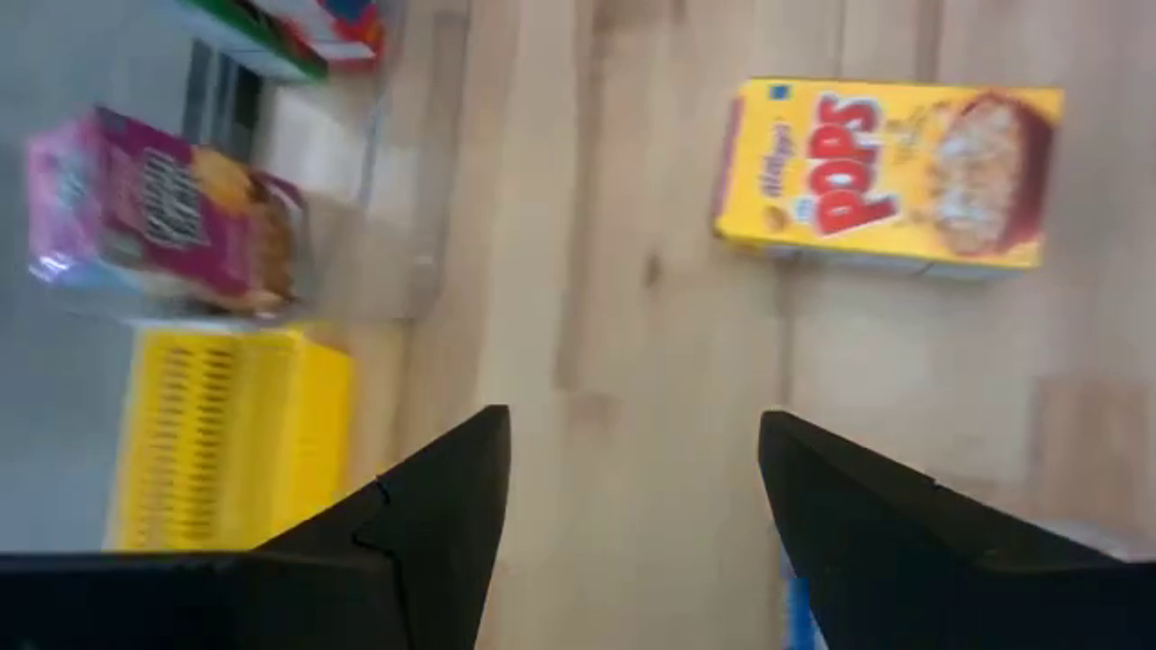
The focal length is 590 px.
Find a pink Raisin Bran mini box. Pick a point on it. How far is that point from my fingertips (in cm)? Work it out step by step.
Where the fingertips would meet: at (637, 433), depth ≈ 11.0 cm
Pink Raisin Bran mini box: at (150, 210), depth ≈ 25.8 cm
Ahead = object depth - fingertip depth = 25.8 - 11.0 = 14.8 cm
Right of the fingertips ≈ -20.3 cm
Down from the fingertips ≈ -7.3 cm
Straight-line distance = sqrt(ahead^2 + right^2 + down^2) = sqrt(14.8^2 + (-20.3)^2 + (-7.3)^2) = 26.2 cm
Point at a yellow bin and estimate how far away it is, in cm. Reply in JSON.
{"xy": [235, 443], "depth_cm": 36.7}
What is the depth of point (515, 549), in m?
0.314
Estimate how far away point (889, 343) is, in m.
0.270
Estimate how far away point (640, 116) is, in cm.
31.3
